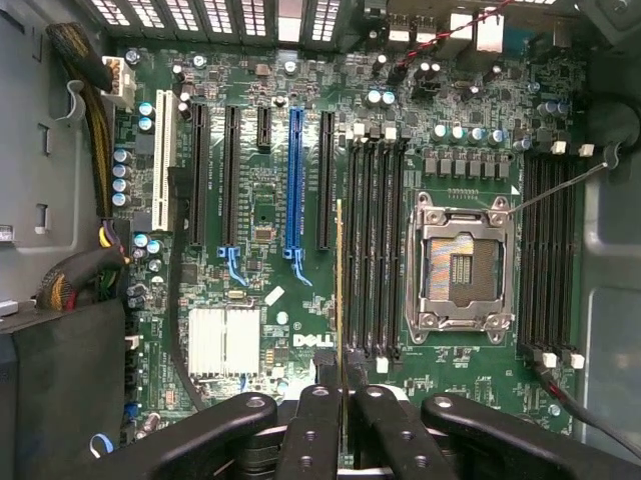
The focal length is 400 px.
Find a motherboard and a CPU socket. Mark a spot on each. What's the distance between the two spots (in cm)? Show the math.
Motherboard: pixel (260, 130), depth ≈ 25.0 cm
CPU socket: pixel (459, 265), depth ≈ 27.0 cm
Offset in the image plane ≈ 15.9 cm
Depth offset = 27.0 - 25.0 = 2.0 cm
Total distance = sqrt(offset in the image plane^2 + depth offset^2) = sqrt(15.9^2 + 2.0^2) = 16.0 cm
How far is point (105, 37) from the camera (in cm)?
24.4
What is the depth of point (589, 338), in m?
0.274
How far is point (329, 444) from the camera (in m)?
0.081
